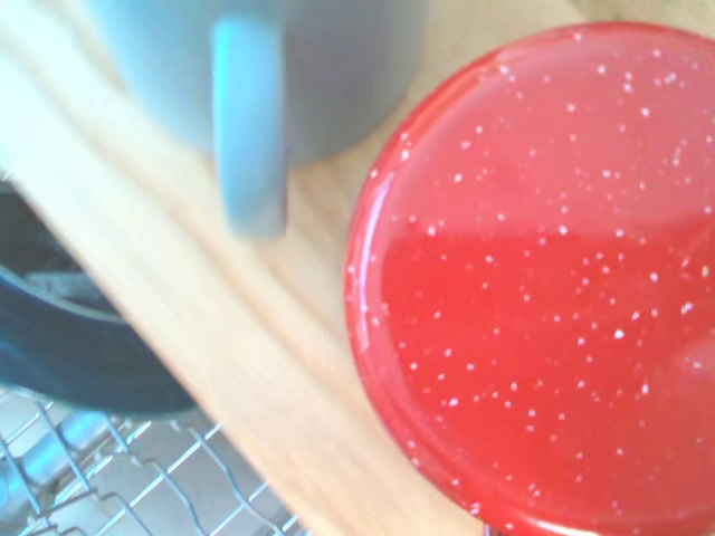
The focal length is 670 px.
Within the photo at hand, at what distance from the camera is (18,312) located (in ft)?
0.938

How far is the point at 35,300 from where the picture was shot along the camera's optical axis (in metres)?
0.295

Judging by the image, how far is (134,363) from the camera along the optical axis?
12.22 inches

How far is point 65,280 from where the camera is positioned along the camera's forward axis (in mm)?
324

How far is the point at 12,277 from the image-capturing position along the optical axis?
294 millimetres

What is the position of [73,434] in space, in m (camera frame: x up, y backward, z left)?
(-0.105, -0.434, 0.189)

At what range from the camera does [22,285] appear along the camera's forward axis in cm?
29.5

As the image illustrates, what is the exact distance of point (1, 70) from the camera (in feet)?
0.627

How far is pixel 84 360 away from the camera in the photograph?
0.294 m

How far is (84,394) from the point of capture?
28.4 cm
